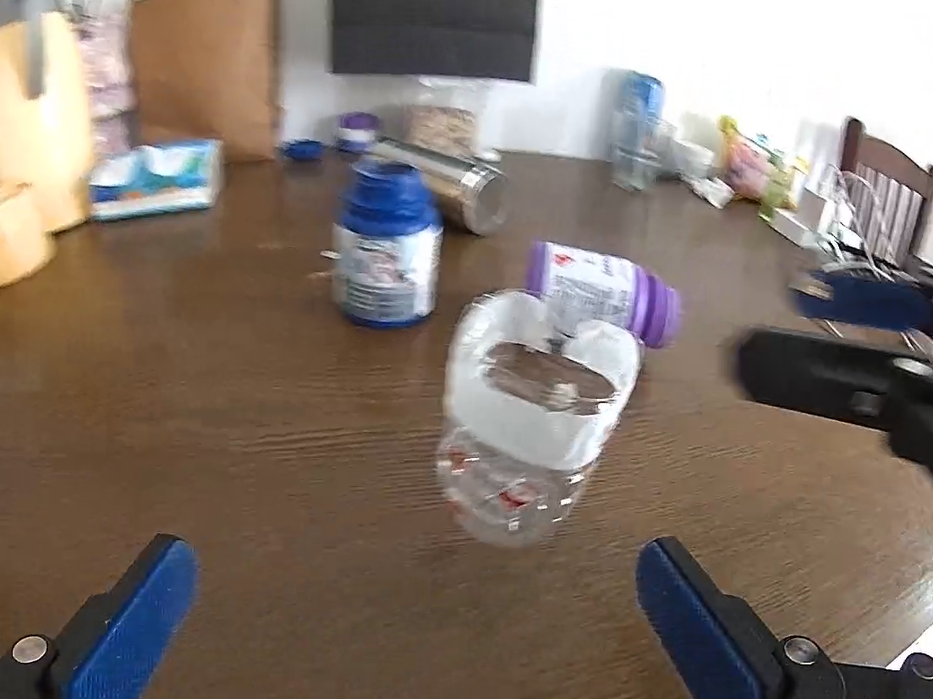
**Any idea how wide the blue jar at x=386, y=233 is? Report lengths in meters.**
Around 0.065 m, I'd say.

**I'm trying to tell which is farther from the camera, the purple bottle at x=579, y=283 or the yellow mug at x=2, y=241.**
The yellow mug is the farther one.

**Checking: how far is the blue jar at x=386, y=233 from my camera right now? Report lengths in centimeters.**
About 29.3 cm from the camera.

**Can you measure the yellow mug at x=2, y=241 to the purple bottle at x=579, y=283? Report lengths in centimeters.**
It's about 47.5 cm.

